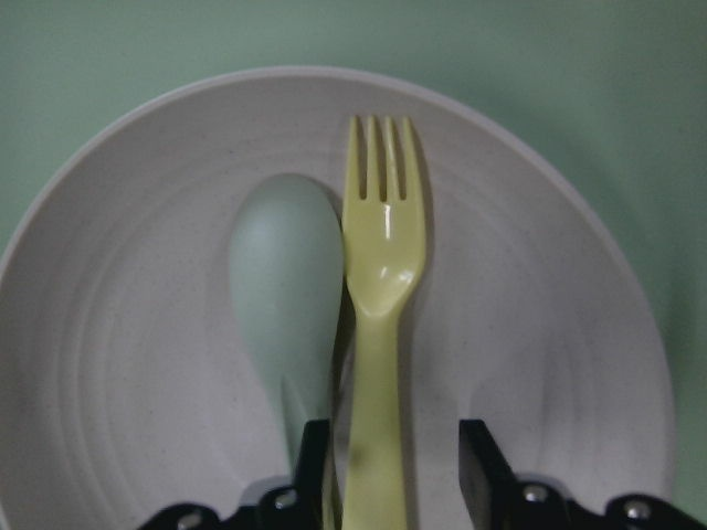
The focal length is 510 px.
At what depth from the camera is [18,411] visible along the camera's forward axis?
0.531 feet

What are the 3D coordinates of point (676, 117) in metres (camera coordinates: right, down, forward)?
(0.093, -0.043, 0.148)

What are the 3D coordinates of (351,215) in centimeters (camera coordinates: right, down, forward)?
(-0.1, -1.5, 15.4)

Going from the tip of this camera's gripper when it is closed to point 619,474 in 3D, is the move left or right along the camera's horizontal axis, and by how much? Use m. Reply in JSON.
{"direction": "right", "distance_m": 0.059}

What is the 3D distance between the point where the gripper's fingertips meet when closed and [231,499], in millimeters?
59

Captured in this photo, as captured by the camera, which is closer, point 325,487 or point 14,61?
point 325,487

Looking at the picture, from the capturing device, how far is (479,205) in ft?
0.483

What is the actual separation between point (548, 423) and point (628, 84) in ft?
0.338

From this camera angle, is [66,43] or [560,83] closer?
[560,83]

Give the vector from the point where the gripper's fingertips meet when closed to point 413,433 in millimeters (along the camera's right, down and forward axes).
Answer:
(6, -5, 2)

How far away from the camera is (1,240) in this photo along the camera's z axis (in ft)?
0.601

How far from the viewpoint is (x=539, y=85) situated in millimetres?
153

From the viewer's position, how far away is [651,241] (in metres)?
0.152

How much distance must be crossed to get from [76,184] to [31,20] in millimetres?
74

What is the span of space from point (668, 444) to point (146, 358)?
0.156m

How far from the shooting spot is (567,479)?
0.151m

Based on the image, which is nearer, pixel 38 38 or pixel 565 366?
pixel 565 366

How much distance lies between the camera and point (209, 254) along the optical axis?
16.7 cm

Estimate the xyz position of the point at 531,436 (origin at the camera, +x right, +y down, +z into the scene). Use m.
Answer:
(0.054, 0.052, 0.156)

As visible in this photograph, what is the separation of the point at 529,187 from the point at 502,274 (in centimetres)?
3.1

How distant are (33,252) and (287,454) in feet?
0.321

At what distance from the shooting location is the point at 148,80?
0.561 feet

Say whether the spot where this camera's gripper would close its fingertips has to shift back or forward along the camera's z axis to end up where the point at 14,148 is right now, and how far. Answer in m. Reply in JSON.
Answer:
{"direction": "forward", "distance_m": 0.019}

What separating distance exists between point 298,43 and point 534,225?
92 mm

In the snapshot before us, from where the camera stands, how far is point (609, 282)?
128 mm
